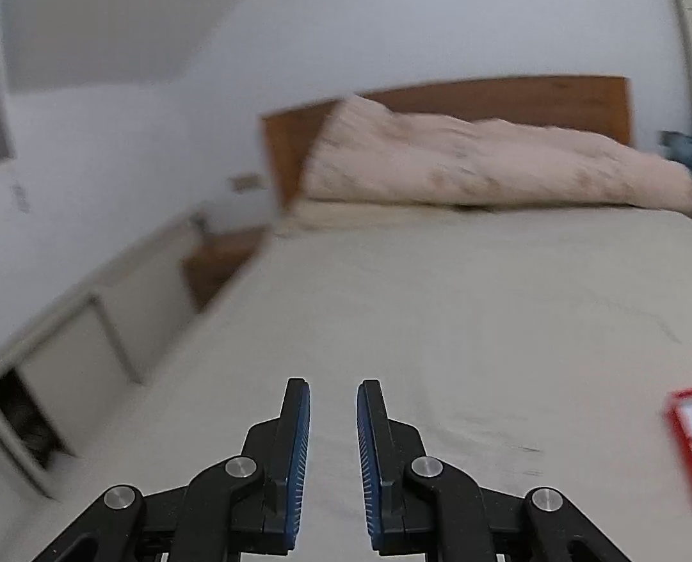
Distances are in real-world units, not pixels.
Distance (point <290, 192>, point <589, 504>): 72.1 in
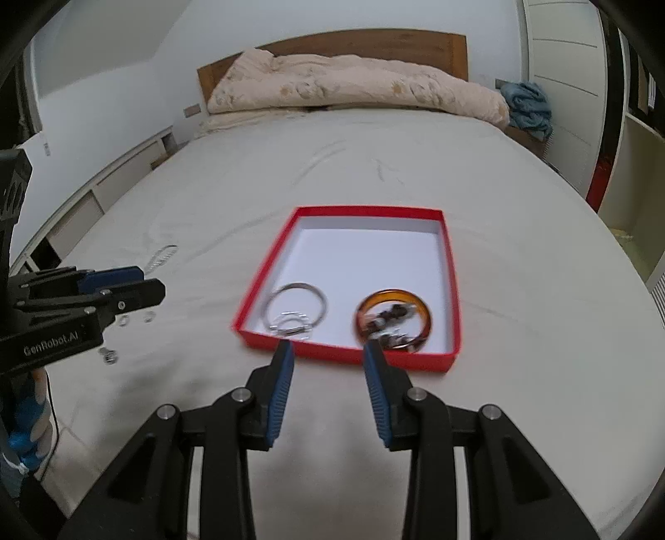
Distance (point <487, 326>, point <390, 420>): 8.4 in
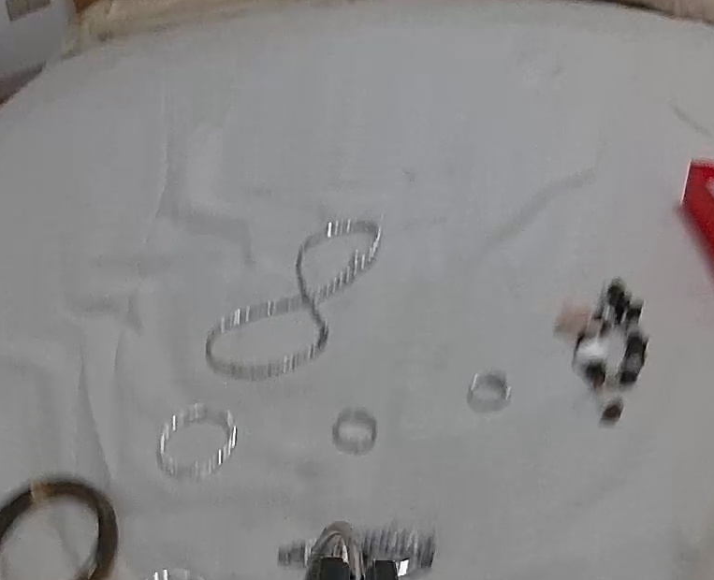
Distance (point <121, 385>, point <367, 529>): 6.5 in
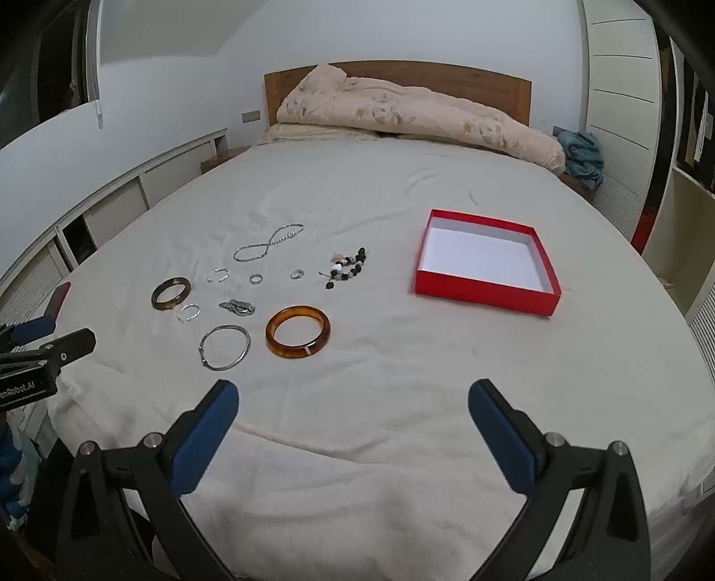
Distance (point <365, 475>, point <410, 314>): 7.8 in
